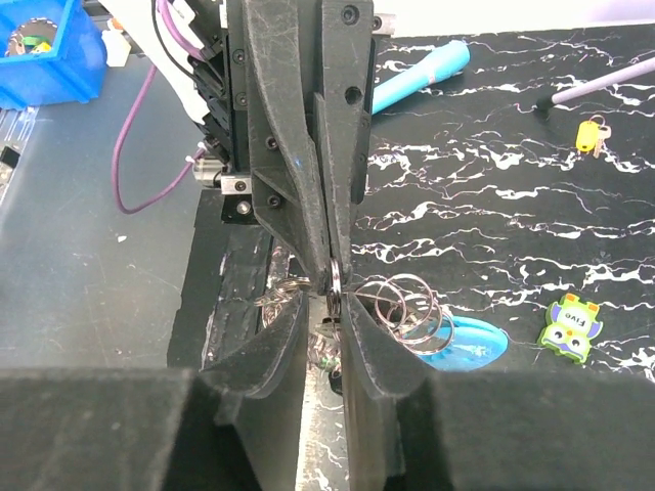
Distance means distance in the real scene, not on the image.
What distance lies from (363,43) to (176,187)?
0.536m

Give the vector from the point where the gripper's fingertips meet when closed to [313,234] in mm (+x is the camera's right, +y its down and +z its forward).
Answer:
(-4, -25, 2)

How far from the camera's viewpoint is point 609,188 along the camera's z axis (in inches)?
20.35

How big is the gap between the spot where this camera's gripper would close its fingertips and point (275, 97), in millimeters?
83

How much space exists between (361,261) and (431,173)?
162mm

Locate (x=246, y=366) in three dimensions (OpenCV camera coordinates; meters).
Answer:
(-0.016, 0.023, 0.080)

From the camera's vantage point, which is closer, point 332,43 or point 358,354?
point 358,354

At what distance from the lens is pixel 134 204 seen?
639mm

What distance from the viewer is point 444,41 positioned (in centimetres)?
64.3

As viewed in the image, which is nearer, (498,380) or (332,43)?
(498,380)

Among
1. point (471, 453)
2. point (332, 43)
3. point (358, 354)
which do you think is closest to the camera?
point (471, 453)

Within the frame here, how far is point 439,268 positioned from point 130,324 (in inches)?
17.13

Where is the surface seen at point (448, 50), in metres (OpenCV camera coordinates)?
(0.178, -0.293, 0.586)

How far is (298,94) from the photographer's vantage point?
16.2 cm

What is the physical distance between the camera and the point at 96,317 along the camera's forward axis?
0.580 meters

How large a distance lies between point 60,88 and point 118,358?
502 mm

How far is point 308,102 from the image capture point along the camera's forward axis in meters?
0.168

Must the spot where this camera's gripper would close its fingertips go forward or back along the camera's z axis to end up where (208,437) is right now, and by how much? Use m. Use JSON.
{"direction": "back", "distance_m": 0.110}

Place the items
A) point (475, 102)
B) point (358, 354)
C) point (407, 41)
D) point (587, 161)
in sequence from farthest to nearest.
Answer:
point (407, 41) > point (475, 102) > point (587, 161) > point (358, 354)

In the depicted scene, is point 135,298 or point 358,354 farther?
point 135,298

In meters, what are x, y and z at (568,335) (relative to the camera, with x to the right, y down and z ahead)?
(0.272, 0.097, 0.450)

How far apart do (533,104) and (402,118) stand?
188 millimetres

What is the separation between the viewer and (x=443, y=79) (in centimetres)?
60.8

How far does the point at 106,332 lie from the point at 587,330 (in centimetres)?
62.1

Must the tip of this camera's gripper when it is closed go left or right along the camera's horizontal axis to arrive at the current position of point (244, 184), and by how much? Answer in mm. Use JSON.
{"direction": "left", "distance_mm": 44}

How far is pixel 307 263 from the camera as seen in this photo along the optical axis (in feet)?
0.535

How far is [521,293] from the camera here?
0.491 meters
